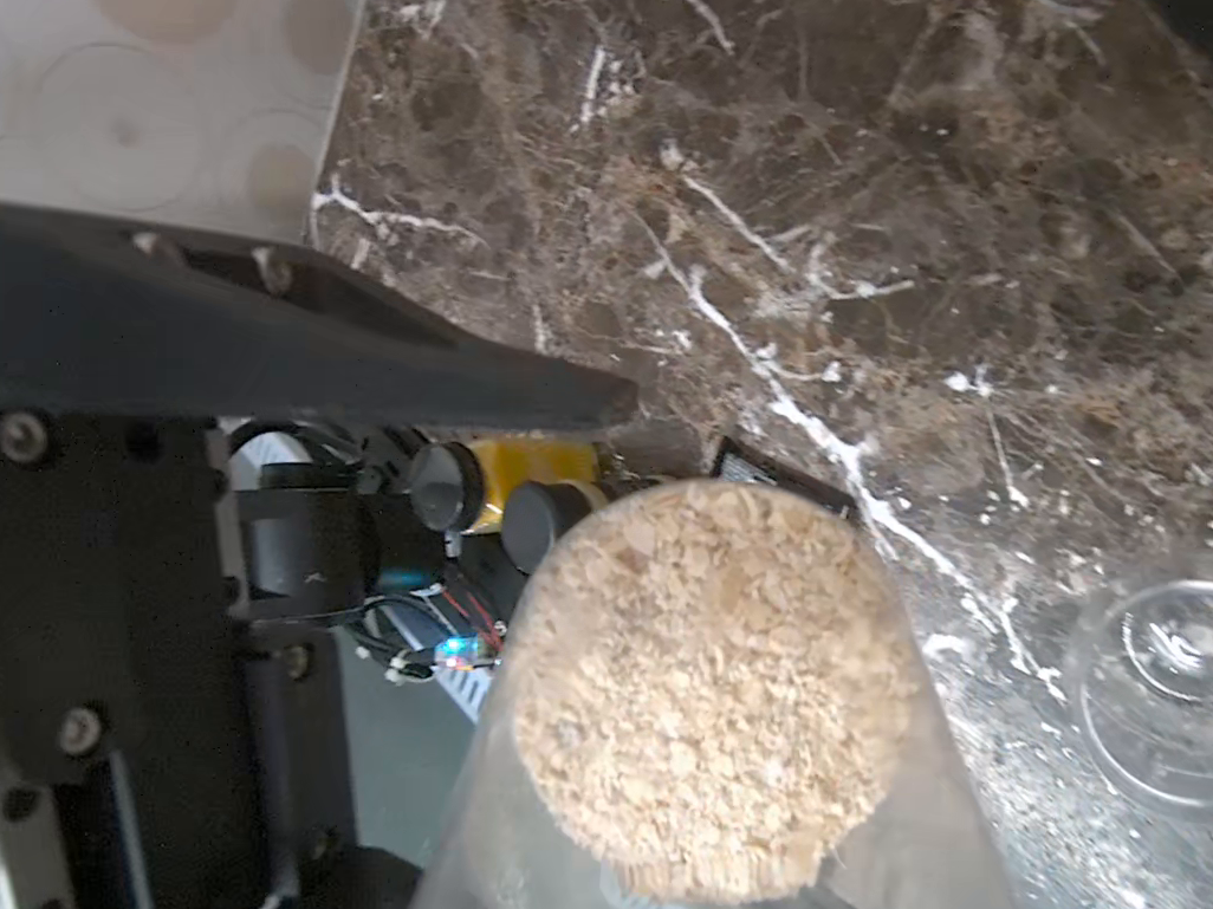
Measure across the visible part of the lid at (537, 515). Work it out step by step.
True size ≈ 4.3 cm
Edge pixels: (505, 549), (570, 482)
Size in the image = √((570 - 505)² + (549 - 482)²) = 93 px
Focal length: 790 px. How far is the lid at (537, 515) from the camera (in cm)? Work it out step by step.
Depth = focal length · true size / size in the image = 790 · 4.3 / 93 = 36.5 cm
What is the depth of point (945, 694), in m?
0.38
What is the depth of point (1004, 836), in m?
0.37
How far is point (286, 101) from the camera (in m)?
0.61
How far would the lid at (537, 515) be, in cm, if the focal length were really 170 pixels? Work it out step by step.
Depth = focal length · true size / size in the image = 170 · 4.3 / 93 = 7.9 cm
